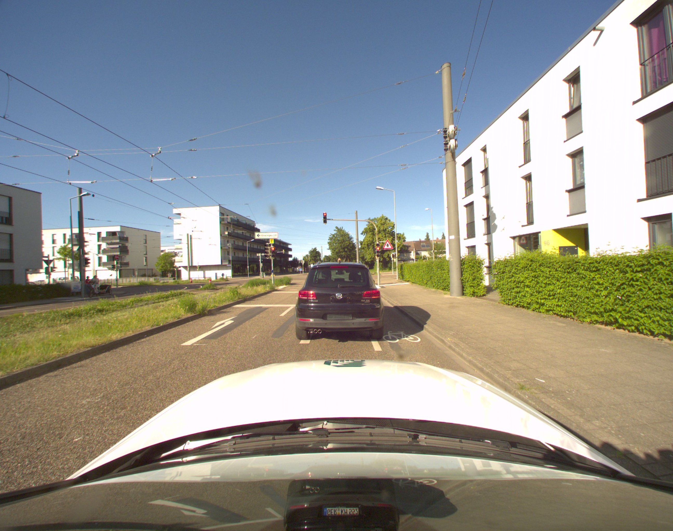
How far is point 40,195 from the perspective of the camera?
22132mm

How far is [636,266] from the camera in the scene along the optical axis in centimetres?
445

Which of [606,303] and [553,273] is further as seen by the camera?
[553,273]

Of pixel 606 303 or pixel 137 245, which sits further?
pixel 137 245

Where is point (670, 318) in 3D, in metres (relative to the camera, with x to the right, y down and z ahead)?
(5.27, 0.86, 4.04)

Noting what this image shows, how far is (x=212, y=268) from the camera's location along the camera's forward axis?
192 feet

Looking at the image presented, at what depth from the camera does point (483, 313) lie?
6.87 meters

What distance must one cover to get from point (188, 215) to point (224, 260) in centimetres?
1300

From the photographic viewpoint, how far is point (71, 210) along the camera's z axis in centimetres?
2169

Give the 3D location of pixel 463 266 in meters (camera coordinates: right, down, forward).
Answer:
(5.22, 0.10, 10.74)

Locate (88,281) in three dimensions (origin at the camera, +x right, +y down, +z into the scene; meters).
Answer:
(-19.97, 1.39, 19.86)

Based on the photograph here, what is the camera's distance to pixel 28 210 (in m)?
21.2

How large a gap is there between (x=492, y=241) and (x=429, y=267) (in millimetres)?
3831

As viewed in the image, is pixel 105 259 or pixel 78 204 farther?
pixel 105 259

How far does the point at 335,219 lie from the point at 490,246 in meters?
10.7

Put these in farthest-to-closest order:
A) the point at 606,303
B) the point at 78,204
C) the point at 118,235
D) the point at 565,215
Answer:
the point at 118,235 > the point at 78,204 > the point at 565,215 > the point at 606,303

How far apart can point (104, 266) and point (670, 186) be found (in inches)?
3222

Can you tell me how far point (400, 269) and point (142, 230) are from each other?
7187 centimetres

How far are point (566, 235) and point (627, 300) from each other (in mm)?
7207

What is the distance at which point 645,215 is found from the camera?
719 centimetres

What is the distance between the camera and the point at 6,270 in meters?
19.8

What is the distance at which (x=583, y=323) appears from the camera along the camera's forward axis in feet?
17.6

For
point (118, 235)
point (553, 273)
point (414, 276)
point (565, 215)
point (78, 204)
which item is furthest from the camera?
point (118, 235)
